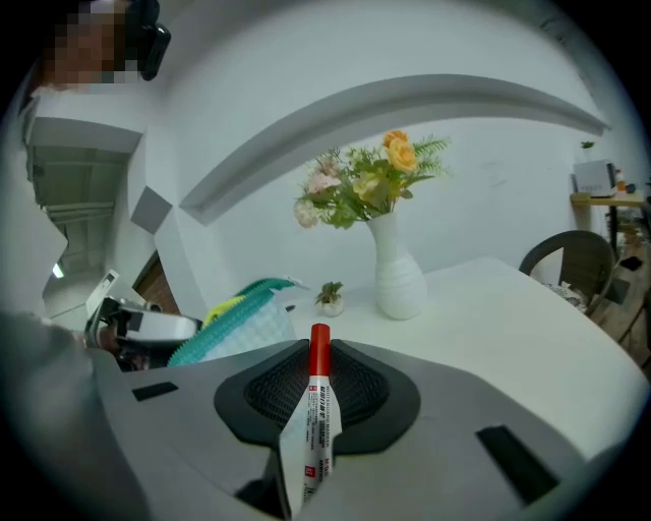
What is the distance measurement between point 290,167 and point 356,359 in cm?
76.2

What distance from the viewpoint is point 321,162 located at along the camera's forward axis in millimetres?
247

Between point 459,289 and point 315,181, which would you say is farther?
point 459,289

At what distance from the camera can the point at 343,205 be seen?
0.837 ft

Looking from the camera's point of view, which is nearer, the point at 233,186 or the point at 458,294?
the point at 458,294

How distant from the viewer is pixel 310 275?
2.387 feet

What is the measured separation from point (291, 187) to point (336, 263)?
401 millimetres

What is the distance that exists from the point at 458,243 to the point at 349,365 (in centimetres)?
77.0

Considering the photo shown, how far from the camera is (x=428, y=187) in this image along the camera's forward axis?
0.527 meters

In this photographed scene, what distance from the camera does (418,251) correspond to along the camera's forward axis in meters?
0.597

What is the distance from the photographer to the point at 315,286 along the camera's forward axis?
2.408 ft

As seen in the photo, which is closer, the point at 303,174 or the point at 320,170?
the point at 320,170

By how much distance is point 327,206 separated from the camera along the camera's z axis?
25.3 cm

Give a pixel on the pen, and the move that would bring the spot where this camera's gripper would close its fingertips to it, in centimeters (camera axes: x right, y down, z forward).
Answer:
(317, 392), offset (0.5, 3.2, -2.0)

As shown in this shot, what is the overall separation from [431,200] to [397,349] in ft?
2.047

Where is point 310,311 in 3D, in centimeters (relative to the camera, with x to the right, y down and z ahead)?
(-3.4, 15.1, 48.6)

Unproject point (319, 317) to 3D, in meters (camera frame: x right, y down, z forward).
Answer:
(-0.004, 0.149, 0.424)

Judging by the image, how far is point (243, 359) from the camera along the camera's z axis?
7.0 centimetres
